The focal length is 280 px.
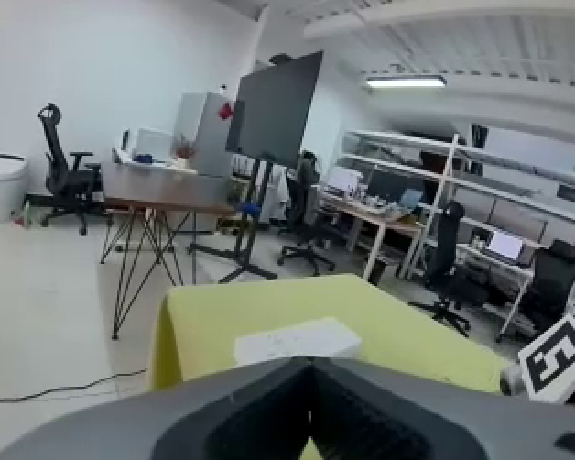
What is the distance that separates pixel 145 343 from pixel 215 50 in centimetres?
313.5

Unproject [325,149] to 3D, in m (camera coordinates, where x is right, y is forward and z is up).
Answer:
(0.613, 4.441, 1.340)

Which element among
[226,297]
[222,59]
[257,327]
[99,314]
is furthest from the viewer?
[222,59]

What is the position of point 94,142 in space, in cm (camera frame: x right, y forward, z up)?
(-203.0, 253.1, 91.3)

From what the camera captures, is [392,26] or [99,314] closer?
[99,314]

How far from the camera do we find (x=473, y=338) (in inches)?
83.82

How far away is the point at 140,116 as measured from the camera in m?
2.71

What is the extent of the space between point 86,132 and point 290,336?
10.254 ft

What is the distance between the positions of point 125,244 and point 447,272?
112.33 inches

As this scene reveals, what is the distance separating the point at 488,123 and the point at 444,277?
8.683 feet

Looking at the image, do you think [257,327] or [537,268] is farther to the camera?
[537,268]

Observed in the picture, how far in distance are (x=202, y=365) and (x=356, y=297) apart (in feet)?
1.55

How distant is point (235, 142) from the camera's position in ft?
7.61

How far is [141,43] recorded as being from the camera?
95.73 inches

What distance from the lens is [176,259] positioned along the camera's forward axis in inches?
88.94

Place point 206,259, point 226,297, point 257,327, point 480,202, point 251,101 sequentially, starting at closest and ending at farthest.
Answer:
point 257,327 → point 226,297 → point 251,101 → point 206,259 → point 480,202

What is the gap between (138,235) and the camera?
2.47 m

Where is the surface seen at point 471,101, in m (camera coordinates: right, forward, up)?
(2.559, 3.202, 1.815)

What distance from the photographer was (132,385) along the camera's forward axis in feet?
3.32

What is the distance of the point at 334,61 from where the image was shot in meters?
3.94

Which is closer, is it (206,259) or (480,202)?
(206,259)

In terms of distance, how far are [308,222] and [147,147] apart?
160.3cm

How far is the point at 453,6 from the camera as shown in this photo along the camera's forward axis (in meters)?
1.72
